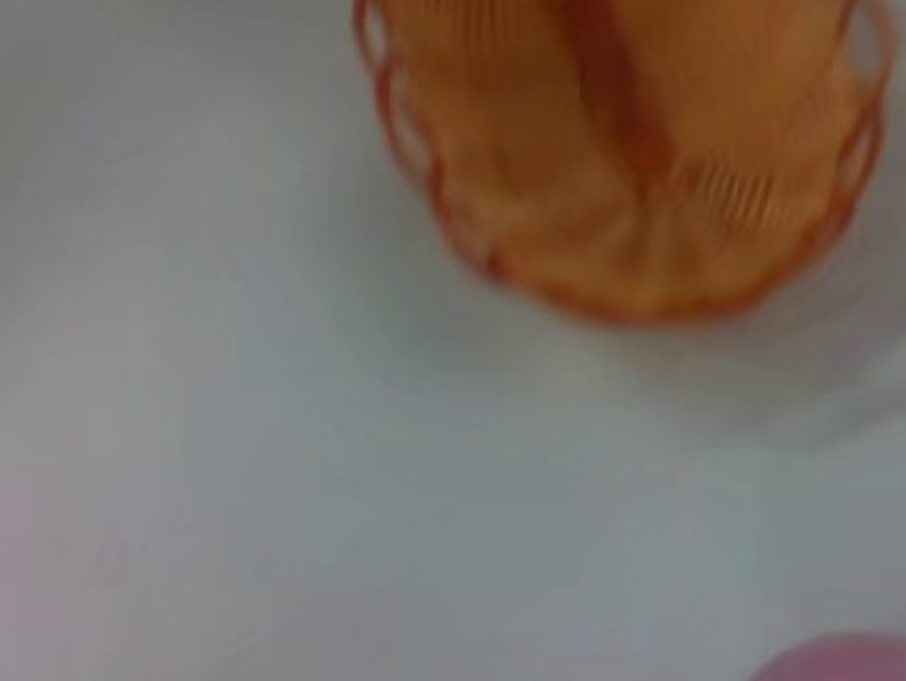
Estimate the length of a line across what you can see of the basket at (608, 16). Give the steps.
Actual size ≈ 14.3 cm
Edge pixels: (372, 76), (889, 76)
Apparent size = 889 - 372 = 517 px
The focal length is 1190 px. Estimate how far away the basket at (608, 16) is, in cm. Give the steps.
Depth = focal length × actual size / apparent size = 1190 × 14.3 / 517 = 32.9 cm
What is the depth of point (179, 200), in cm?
34.1
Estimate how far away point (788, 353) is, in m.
0.31
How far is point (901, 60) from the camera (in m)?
0.33
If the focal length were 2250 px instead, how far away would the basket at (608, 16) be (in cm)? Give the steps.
Depth = focal length × actual size / apparent size = 2250 × 14.3 / 517 = 62.2 cm
